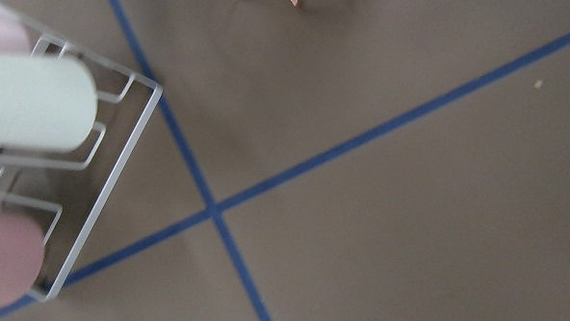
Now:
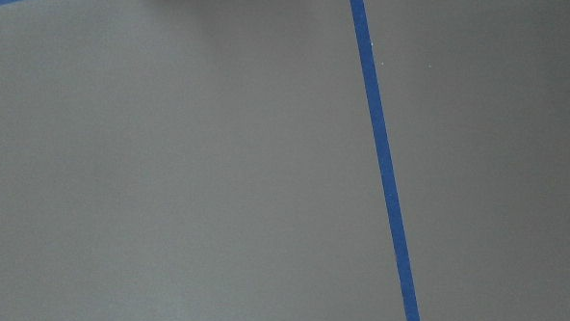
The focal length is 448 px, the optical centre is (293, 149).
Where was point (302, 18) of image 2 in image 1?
[198, 292]
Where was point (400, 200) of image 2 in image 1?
out of view
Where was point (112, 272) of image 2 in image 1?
out of view
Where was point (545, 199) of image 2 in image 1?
out of view
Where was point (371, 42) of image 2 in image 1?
[259, 299]
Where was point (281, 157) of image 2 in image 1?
out of view
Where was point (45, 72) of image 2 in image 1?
out of view
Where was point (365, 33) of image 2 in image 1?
[252, 292]
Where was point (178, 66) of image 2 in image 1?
out of view
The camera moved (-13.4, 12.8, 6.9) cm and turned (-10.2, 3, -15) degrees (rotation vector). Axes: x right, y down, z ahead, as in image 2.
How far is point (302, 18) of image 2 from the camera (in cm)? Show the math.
Same point in image 1: (198, 292)
Lens distortion: small
Without the rotation = (198, 292) rotated by (10.2, -3, 15) degrees = (154, 179)
Parallax in y = 179 - 18 = 161 px
Pixels from centre = 179 - 149 = 30 px
Depth = (focal length · move down - pixels from centre · move ahead) / parallax = (448 · 12.8 - 30 · 6.9) / 161 = (5734.4 - 207) / 161 = 5527.4 / 161 = 34.3 cm
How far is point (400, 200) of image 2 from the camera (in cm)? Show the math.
Same point in image 1: out of view, so can't triangulate
Depth ≈ 34.5 cm
